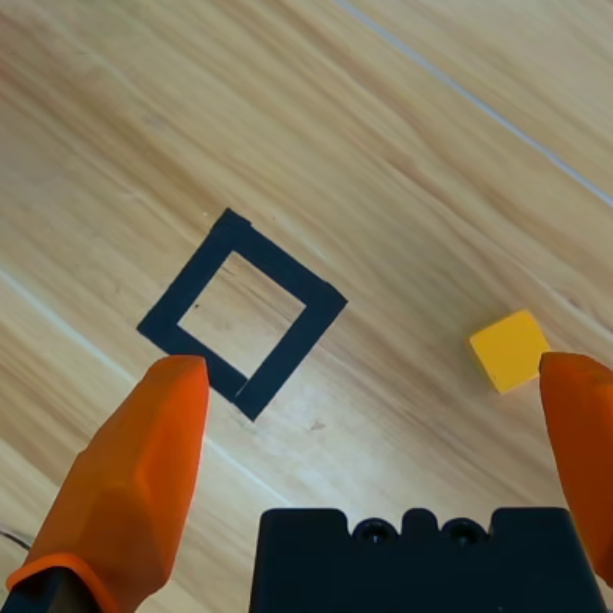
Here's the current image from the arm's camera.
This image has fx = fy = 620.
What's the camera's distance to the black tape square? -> 408 mm
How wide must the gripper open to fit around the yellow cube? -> 41 mm
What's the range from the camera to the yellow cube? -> 358 mm
